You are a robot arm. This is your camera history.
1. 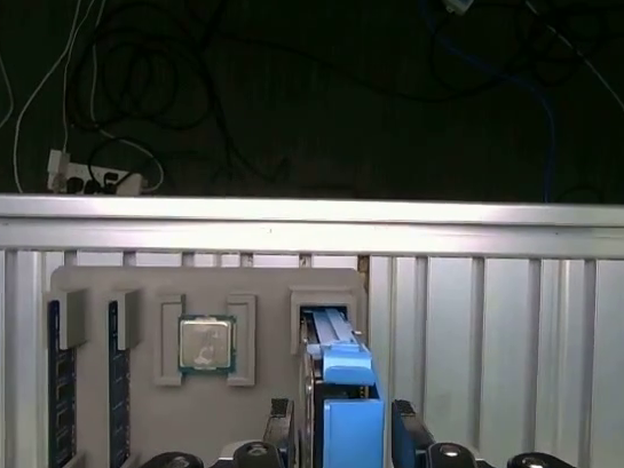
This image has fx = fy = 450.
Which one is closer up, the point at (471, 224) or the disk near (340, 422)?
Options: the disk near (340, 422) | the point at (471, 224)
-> the disk near (340, 422)
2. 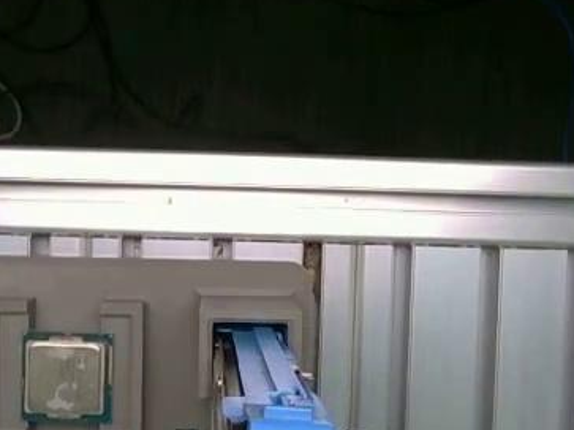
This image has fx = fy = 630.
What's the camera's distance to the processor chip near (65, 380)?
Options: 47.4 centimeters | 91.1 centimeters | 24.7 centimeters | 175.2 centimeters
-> 24.7 centimeters
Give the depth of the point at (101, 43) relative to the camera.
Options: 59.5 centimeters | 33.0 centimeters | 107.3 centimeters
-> 107.3 centimeters
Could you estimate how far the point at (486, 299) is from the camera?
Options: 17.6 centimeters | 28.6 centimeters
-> 28.6 centimeters
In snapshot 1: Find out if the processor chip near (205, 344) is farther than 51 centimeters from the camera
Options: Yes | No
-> No
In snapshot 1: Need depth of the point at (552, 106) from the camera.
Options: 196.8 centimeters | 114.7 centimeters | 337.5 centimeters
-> 114.7 centimeters
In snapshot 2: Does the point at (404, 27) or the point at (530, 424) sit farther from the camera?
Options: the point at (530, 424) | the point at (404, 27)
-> the point at (404, 27)
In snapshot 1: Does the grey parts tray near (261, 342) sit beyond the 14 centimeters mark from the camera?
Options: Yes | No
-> Yes
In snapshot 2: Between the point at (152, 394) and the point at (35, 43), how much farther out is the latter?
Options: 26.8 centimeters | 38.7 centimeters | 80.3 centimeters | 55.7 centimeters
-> 80.3 centimeters
